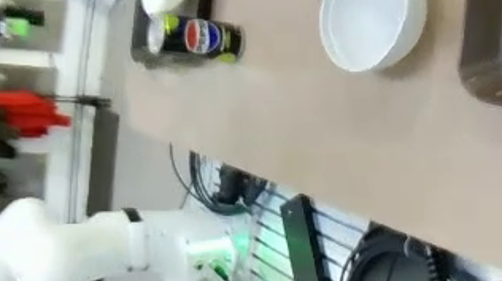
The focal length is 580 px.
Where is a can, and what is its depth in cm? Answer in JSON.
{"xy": [177, 37], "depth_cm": 68.1}
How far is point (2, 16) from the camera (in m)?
0.770
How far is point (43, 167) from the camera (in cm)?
402.7
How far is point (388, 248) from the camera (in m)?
0.698
